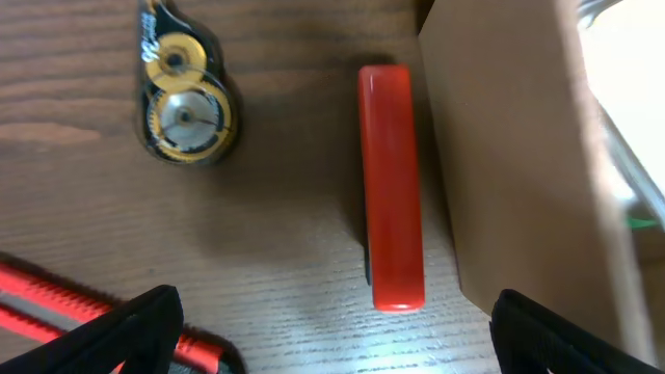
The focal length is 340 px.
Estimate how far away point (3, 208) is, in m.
0.168
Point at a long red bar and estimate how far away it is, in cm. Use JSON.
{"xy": [384, 84], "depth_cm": 13.9}
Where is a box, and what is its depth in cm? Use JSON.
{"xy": [543, 240], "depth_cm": 9.4}
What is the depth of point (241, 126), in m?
0.170
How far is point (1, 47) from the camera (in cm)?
17.1
